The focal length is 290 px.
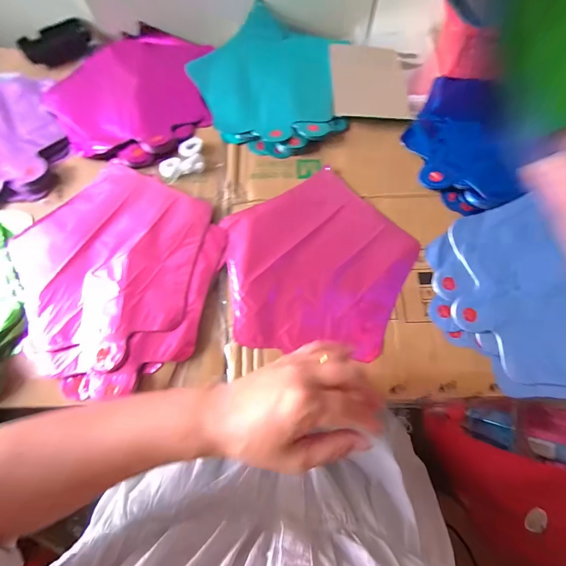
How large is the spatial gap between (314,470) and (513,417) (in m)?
0.403

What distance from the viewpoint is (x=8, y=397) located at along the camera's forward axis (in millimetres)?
314

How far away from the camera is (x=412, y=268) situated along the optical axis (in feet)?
1.152

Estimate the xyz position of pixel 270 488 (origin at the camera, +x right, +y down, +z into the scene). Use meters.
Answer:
(-0.013, 0.214, 0.303)

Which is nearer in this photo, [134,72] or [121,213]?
[121,213]

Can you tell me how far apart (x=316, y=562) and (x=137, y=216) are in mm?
386

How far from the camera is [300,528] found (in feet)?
0.826

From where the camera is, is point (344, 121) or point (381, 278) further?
point (344, 121)

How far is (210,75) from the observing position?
0.466 metres

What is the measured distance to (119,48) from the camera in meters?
0.485

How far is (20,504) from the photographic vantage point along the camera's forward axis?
0.624 feet

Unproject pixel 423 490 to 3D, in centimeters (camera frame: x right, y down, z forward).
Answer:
(19.9, 29.3, 41.3)

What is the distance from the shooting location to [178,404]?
23.0cm

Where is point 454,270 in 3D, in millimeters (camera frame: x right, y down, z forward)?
(200, -14, 340)

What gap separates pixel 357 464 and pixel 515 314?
26.2cm

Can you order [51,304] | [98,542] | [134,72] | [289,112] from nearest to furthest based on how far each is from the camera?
[98,542]
[51,304]
[289,112]
[134,72]

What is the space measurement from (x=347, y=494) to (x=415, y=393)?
13.4 centimetres

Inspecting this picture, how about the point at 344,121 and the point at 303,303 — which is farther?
the point at 344,121

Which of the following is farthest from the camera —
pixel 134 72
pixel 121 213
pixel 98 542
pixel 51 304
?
pixel 134 72

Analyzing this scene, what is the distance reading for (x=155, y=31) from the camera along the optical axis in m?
0.517

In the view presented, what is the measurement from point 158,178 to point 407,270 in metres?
0.347

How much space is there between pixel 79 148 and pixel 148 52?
0.727 ft

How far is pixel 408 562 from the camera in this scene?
0.233 metres
